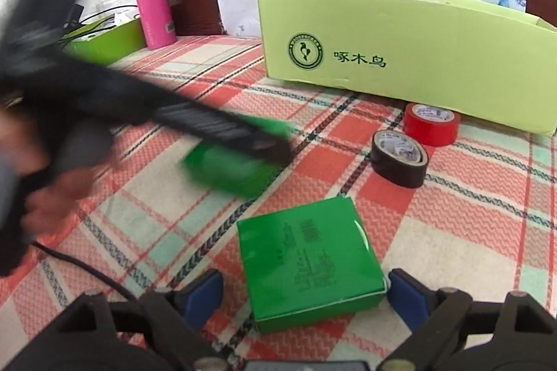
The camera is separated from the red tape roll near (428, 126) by 0.228 m.
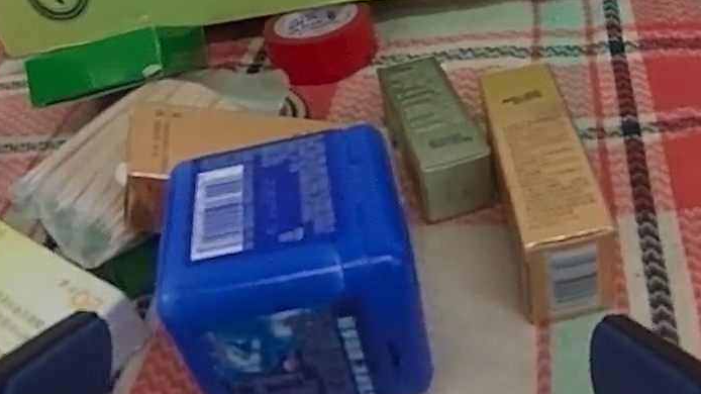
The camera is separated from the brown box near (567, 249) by 0.180 m.
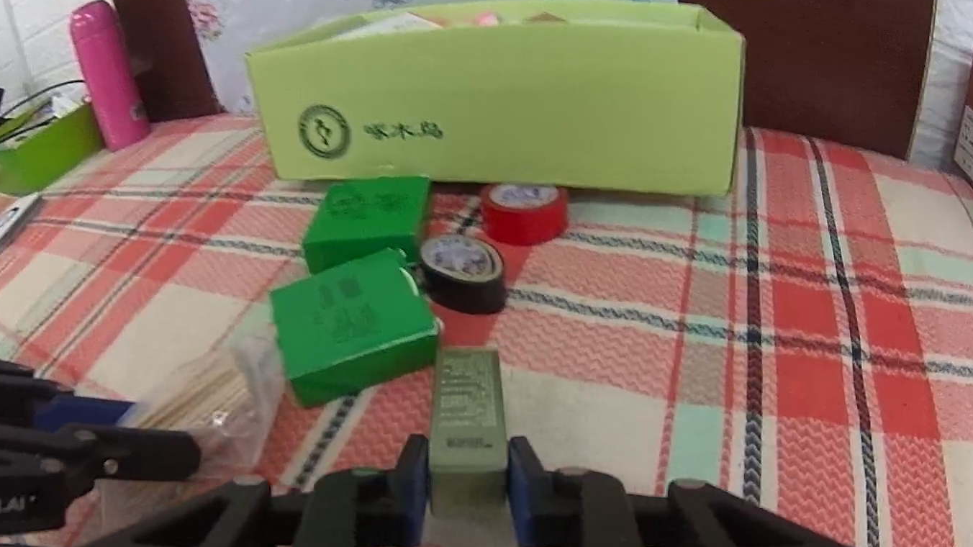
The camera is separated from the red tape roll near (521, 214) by 0.264 m.
